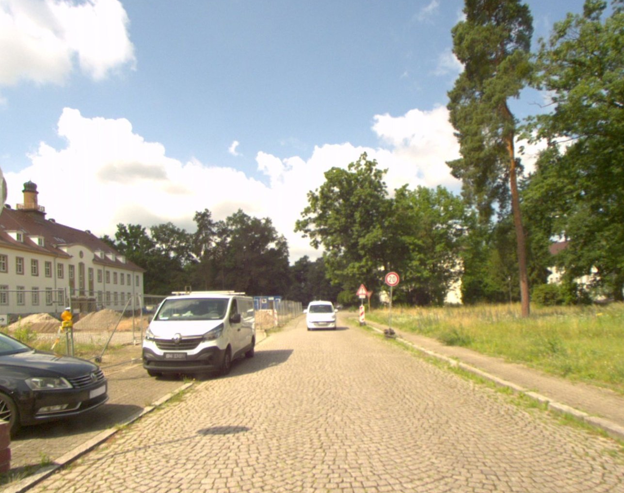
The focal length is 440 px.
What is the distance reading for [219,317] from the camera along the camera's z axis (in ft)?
37.5

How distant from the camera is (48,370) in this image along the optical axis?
235 inches

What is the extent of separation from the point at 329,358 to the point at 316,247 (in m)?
38.1

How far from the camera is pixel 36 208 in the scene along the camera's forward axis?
72467mm

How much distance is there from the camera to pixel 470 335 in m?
16.5

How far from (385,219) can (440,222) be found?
16.1m

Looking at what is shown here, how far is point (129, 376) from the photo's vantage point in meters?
10.6

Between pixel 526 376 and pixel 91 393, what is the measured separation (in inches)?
322

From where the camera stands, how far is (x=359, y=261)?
48985 mm

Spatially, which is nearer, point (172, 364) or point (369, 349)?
point (172, 364)

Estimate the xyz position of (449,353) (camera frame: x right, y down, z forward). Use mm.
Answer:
(4245, 3269, 13163)

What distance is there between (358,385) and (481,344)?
23.2 feet

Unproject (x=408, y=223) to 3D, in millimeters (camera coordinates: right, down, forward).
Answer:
(10619, -2323, 48949)

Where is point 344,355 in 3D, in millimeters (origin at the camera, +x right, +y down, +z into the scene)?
(1019, 3356, 13203)

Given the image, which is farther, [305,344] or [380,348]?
[305,344]

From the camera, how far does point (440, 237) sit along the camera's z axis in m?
57.4

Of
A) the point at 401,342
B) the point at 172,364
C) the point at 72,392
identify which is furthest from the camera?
the point at 401,342

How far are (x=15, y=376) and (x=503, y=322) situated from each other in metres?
19.2

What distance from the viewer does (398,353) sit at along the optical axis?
14021 millimetres

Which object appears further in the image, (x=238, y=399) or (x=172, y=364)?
(x=172, y=364)

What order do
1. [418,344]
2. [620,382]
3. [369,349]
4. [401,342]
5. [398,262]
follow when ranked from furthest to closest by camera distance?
[398,262] > [401,342] > [418,344] > [369,349] > [620,382]

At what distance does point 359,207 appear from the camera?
5287 centimetres

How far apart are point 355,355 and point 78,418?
902cm
